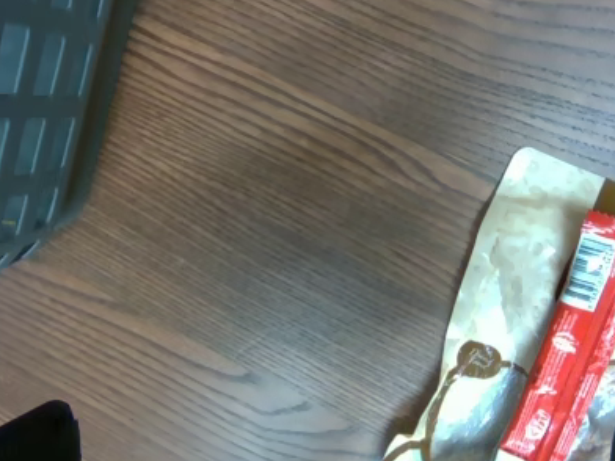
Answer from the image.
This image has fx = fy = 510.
(1) is the camera less than 15 centimeters away from the point at [386, 132]
(yes/no)
Solution: no
(2) Give the depth of the point at [209, 337] relative to the camera. Round it.
Solution: The point at [209, 337] sits about 31 centimeters away.
(3) Tell me how far into the scene the point at [546, 134] sits, measured from the camera. Round it.
Solution: Around 24 centimeters.
(4) Depth of the point at [394, 137] from the viewer? Round it.
Solution: Its depth is about 26 centimeters.
